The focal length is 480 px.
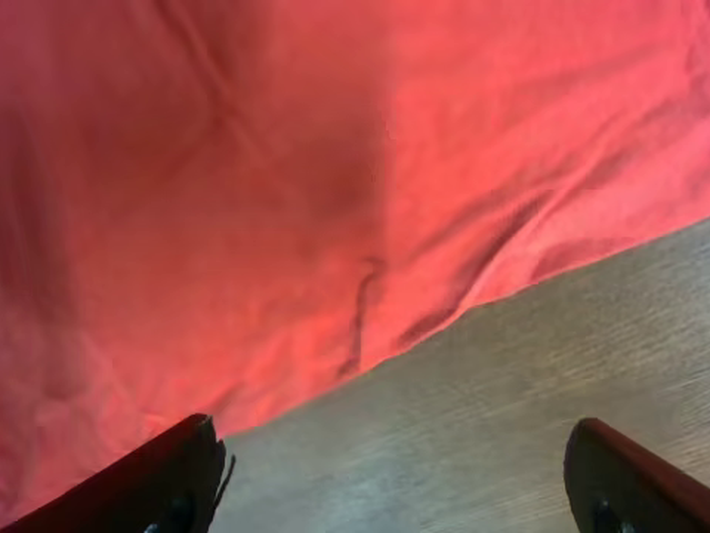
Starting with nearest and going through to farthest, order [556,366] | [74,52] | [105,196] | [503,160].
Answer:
[503,160], [556,366], [74,52], [105,196]

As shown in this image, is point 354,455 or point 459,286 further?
point 354,455

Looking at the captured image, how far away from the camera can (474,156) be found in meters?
0.176

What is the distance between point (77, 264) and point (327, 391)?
163mm

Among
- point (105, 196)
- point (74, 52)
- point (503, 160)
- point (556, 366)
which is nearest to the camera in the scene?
point (503, 160)

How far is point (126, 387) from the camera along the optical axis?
31.0 centimetres

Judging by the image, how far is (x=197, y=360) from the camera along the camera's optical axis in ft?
0.905

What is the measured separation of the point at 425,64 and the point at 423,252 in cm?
7.2

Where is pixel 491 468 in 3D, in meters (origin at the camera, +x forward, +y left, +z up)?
(0.224, -0.066, -0.096)

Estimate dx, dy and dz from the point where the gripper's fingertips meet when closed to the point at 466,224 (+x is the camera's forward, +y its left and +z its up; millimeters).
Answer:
(92, -37, 51)

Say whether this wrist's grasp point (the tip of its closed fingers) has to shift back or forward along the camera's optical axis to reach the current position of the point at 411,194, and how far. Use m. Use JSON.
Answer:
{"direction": "forward", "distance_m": 0.097}

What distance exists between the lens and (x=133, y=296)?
277 mm

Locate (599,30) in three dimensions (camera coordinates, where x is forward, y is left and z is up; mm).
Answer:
(146, -78, 76)

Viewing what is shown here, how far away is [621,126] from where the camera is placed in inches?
6.03

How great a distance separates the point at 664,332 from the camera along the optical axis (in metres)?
0.171

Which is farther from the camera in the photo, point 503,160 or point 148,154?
point 148,154

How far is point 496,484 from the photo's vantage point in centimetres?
22.7

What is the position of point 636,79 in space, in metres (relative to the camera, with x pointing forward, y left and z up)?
(0.147, -0.091, 0.060)

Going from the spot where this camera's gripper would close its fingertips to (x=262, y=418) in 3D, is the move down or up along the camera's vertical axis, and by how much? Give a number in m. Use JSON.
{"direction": "down", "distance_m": 0.050}

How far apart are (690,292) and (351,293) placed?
0.134 m

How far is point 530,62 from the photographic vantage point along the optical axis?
15.8 centimetres

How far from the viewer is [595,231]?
0.552 ft

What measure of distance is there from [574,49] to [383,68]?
6.7cm

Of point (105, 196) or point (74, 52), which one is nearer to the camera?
point (74, 52)

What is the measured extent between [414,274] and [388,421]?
0.269ft

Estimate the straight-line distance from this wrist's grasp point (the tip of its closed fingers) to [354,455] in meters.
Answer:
0.175

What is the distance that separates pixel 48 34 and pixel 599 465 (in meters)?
0.281
